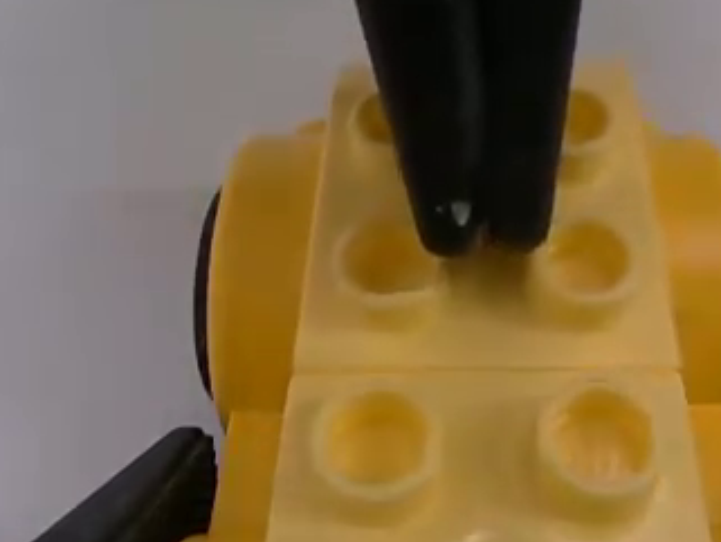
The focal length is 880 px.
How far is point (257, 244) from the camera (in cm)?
8.6
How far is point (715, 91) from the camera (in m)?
0.15
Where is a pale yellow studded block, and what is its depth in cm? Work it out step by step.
Pixel: (479, 529)
Edges: (268, 529), (708, 529)
Size in pixels = 708 − 268 = 440 px
Physical size ≈ 3.1 cm
Depth = focal length × physical size / size in pixels = 880 × 3.1 / 440 = 6.2 cm
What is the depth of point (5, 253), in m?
0.12
